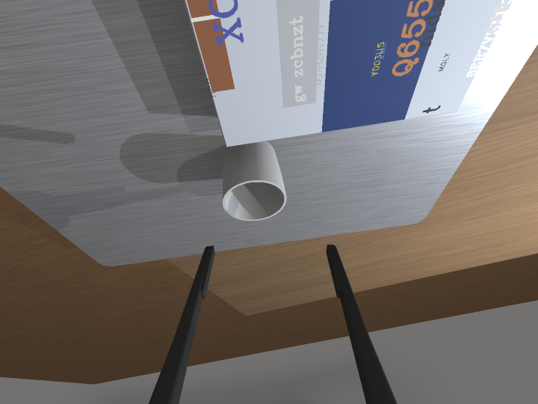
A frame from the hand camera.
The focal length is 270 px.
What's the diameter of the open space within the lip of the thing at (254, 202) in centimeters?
4.6 centimeters.
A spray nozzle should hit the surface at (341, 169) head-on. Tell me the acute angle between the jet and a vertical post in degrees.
0 degrees.
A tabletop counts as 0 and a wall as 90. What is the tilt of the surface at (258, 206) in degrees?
89 degrees.
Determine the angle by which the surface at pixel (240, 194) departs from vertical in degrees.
3 degrees.
